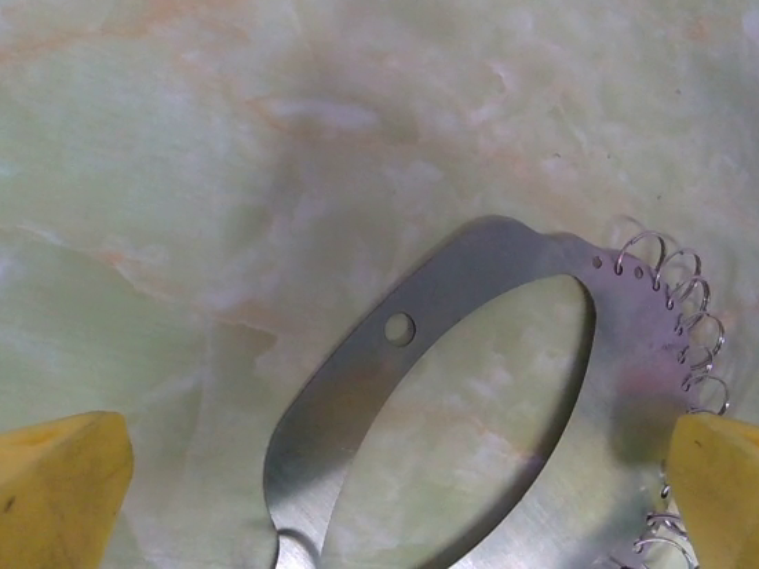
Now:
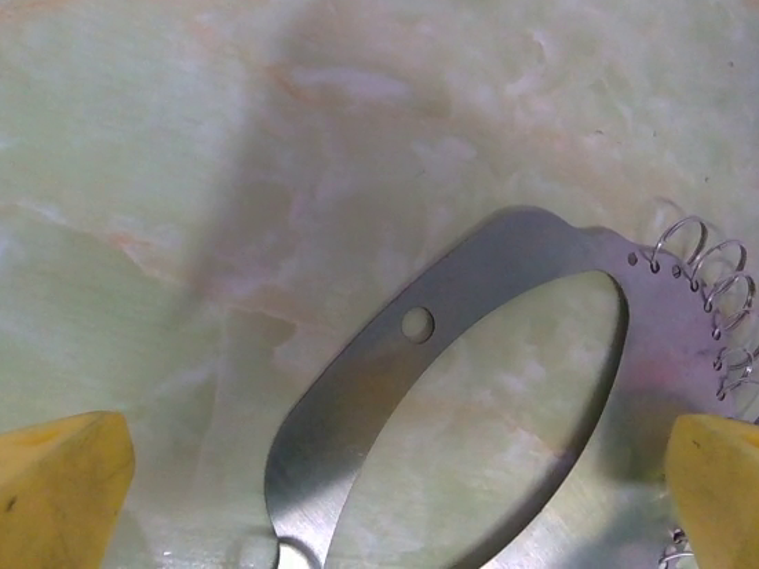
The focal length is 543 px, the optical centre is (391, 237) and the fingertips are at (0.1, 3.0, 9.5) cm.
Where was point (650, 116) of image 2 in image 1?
[604, 139]
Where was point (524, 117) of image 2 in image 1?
[486, 142]
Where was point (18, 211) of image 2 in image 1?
[19, 233]
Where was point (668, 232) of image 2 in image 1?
[630, 241]
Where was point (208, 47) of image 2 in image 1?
[194, 82]
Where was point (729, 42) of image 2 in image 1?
[675, 71]
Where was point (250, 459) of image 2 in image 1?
[233, 463]
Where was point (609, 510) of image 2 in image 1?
[583, 505]
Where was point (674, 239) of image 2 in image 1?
[636, 247]
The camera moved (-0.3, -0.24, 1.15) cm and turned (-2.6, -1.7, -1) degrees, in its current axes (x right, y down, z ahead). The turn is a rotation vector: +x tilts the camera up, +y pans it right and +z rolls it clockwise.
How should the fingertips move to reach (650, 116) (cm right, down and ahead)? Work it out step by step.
Same point in image 1: (604, 139)
Lens distortion: small
With the camera's turn undone = (604, 139) rotated by (2.6, 1.7, 1) degrees = (627, 116)
Parallax in x = 627 - 650 = -23 px
Pixels from centre = 627 - 391 = 236 px
Depth = (focal length · move right - pixels from centre · move ahead) / parallax = (543 · (-0.3) - 236 · 1.15) / (-23) = (-162.9 - 271.4) / (-23) = -434.3 / (-23) = 18.9 cm
Right of the camera = (x - centre x) · depth / focal length = (650 - 391) · 18.9 / 543 = 9.0 cm
Down from the camera = (y - centre y) · depth / focal length = (116 - 237) · 18.9 / 543 = -4.2 cm
From the fingertips = (right, down, depth) - fingertips = (9.0, -4.2, 18.9) - (0.1, 3.0, 9.5) = (8.9, -7.2, 9.4) cm
Between the fingers? no
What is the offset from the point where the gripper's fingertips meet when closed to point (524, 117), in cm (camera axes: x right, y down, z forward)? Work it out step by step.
Same point in image 1: (486, 142)
Lens distortion: small
With the camera's turn undone = (486, 142) rotated by (2.6, 1.7, 1) degrees = (506, 118)
Parallax in x = 506 - 524 = -18 px
Pixels from centre = 506 - 391 = 115 px
Depth = (focal length · move right - pixels from centre · move ahead) / parallax = (543 · (-0.3) - 115 · 1.15) / (-18) = (-162.9 - 132.25) / (-18) = -295.15 / (-18) = 16.4 cm
Right of the camera = (x - centre x) · depth / focal length = (524 - 391) · 16.4 / 543 = 4.0 cm
Down from the camera = (y - centre y) · depth / focal length = (117 - 237) · 16.4 / 543 = -3.6 cm
From the fingertips = (right, down, depth) - fingertips = (4.0, -3.6, 16.4) - (0.1, 3.0, 9.5) = (3.9, -6.6, 6.9) cm
Between the fingers? no
